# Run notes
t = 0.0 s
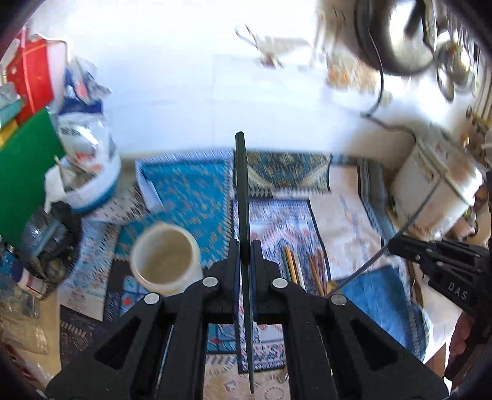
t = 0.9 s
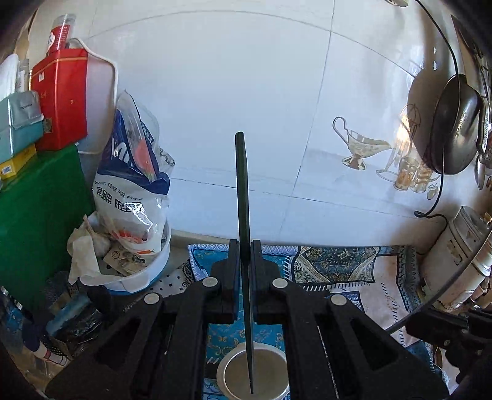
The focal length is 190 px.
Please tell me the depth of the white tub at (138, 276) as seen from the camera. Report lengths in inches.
9.0 inches
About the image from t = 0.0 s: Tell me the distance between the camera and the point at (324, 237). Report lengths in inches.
14.1 inches
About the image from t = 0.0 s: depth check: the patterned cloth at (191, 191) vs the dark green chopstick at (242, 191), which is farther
The patterned cloth
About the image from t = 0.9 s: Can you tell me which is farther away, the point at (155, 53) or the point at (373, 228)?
The point at (373, 228)
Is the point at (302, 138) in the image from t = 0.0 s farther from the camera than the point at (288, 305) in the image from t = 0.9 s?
Yep
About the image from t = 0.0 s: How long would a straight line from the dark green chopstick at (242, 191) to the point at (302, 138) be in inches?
13.0 inches
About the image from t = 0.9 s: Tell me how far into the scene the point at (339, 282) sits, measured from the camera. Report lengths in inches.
15.0 inches
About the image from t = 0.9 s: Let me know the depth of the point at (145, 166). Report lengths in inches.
7.3 inches
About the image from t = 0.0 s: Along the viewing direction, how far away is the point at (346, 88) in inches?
12.1 inches
